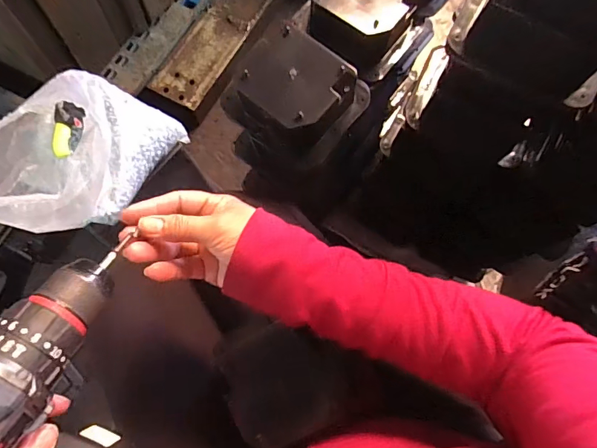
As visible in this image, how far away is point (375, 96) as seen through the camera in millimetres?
729

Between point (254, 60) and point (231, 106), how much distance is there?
0.231 feet

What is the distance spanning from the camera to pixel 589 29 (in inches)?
13.80

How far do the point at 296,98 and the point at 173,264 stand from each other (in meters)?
0.231

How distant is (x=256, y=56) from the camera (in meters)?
0.474

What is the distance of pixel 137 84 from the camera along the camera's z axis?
37.16 inches

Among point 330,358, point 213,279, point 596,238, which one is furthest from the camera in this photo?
point 596,238

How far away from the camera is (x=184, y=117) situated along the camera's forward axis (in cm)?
97.3

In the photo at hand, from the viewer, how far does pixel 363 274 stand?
0.331 m

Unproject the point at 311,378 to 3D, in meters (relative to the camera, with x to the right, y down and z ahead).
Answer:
(0.012, 0.152, 0.416)

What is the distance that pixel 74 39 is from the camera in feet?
2.831

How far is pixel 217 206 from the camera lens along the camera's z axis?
344 millimetres

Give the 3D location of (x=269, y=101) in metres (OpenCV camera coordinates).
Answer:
(-0.032, -0.133, 0.460)

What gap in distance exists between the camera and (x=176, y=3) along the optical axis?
1.009m

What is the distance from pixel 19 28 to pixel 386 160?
2.197 ft

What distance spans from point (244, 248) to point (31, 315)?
0.138 m

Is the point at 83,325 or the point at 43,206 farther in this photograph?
the point at 43,206

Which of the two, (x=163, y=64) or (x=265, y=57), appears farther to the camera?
(x=163, y=64)

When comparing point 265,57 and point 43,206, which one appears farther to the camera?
point 43,206

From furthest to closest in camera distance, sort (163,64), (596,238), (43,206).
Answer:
(163,64) → (596,238) → (43,206)

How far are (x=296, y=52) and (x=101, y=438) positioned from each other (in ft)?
1.402

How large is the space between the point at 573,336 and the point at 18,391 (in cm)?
35.6

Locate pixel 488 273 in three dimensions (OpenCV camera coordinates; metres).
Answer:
(0.391, 0.102, 0.869)
